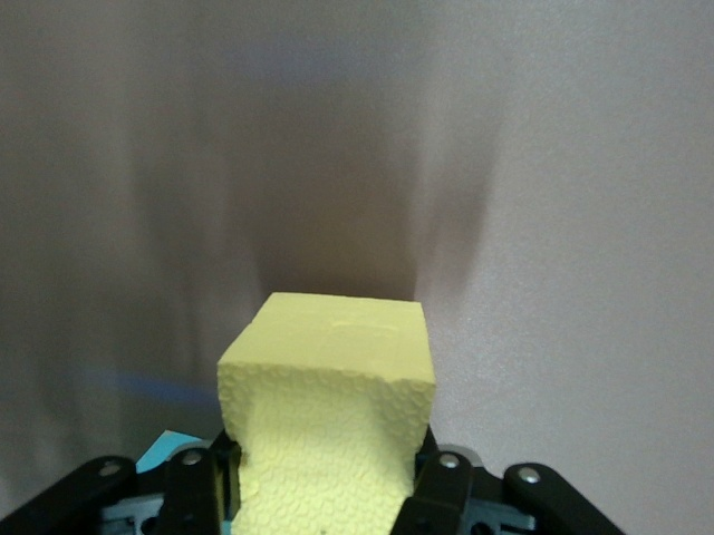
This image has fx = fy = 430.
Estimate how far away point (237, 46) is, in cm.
16.2
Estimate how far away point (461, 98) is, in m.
0.159
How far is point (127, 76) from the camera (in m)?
0.170
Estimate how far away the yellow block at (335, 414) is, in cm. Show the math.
Real size: about 5.6 cm
Endpoints: (223, 414), (428, 414)
Size in the image = 428 - 223 = 205 px
Depth = focal length * real size / size in the image = 430 * 5.6 / 205 = 11.7 cm
